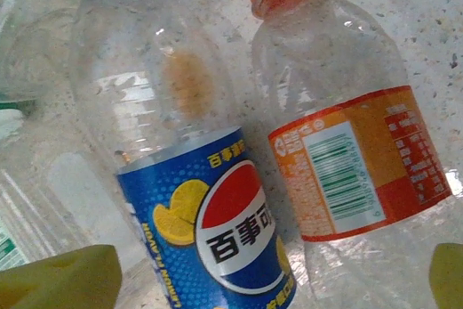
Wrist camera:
Question: In the direction the gripper is pointing, would moving 2 in take the fingertips beyond the orange-cap bottle located at x=355, y=154? Return JSON.
Answer: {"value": true}

Question: Toward the orange-cap bottle located at x=355, y=154: must the blue-capped bottle located at x=149, y=77 shift left or right in the frame? Return JSON.
Answer: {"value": "right"}

Question: up or down in the image to move the gripper toward the blue-capped bottle located at x=149, y=77? Return JSON.
Answer: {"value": "up"}

